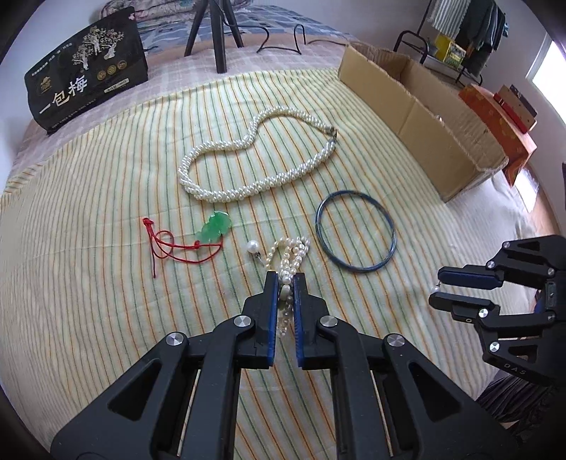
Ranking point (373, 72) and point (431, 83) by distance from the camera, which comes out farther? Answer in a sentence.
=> Point (431, 83) is further away.
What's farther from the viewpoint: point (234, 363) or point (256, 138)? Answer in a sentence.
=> Point (256, 138) sits farther back.
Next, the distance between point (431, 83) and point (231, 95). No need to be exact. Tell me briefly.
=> 34 centimetres or so.
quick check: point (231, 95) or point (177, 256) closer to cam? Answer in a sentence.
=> Point (177, 256) is nearer the lens.
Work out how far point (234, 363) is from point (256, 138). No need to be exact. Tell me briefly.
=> roughly 19 centimetres
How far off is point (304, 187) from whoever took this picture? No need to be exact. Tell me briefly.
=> Looks like 17 centimetres.
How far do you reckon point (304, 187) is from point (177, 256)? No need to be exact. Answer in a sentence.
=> My estimate is 11 centimetres.
